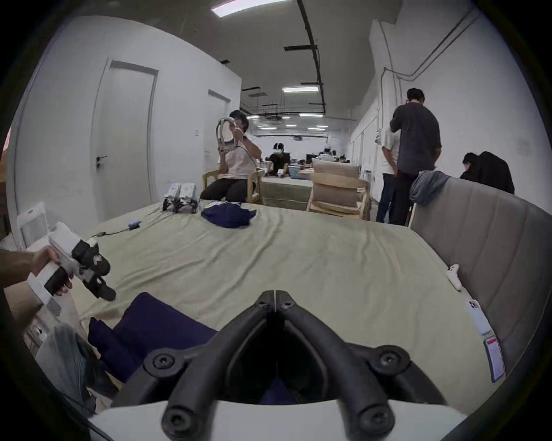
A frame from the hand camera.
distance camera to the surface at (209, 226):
75.0 cm
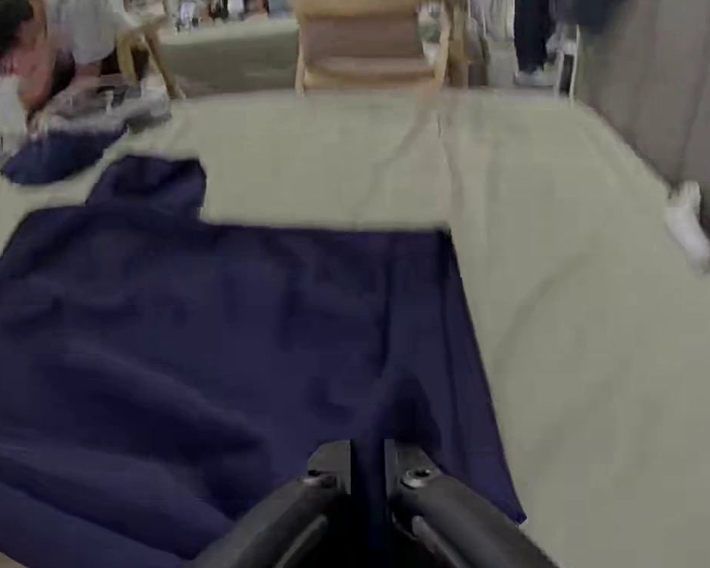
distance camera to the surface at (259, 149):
67.6 cm
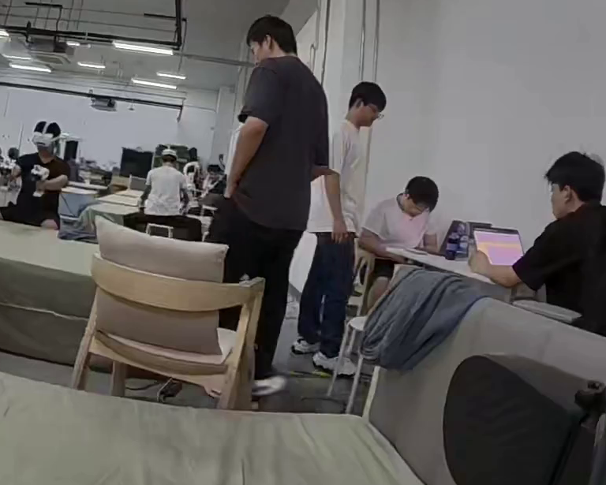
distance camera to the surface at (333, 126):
379.5 cm
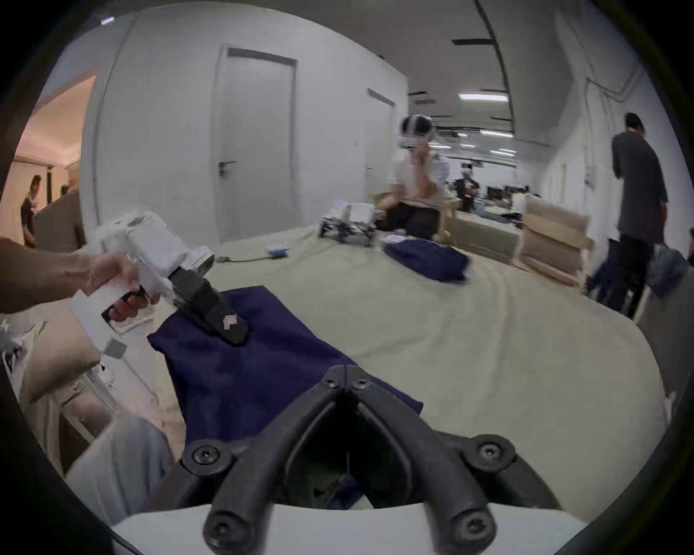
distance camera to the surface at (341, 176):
242.2 cm
